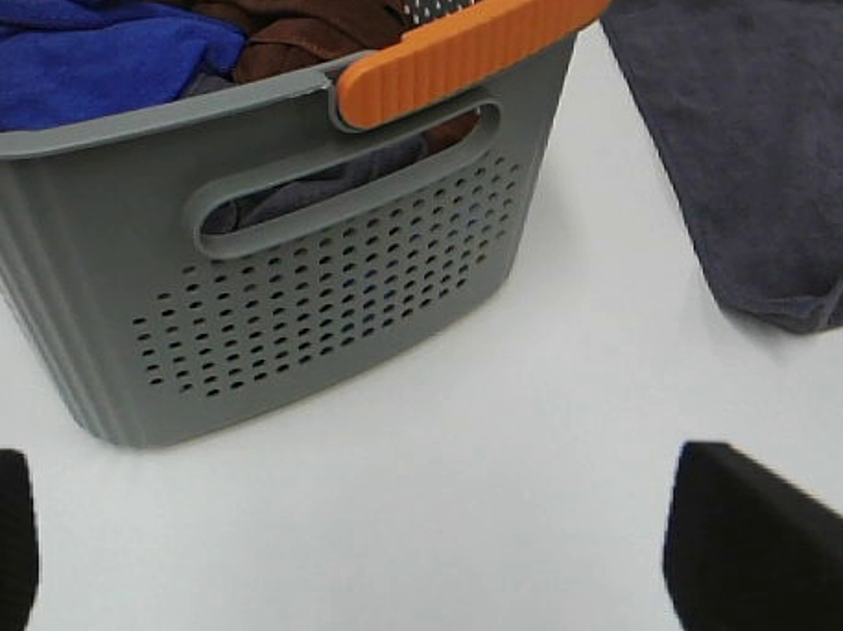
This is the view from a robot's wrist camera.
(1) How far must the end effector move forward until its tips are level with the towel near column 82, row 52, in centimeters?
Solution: About 36.8 cm.
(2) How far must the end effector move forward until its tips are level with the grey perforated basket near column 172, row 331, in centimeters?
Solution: About 20.4 cm.
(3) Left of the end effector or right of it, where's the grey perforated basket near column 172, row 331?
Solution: Left!
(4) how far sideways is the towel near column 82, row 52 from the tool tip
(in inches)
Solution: Something like 5.1 in left.
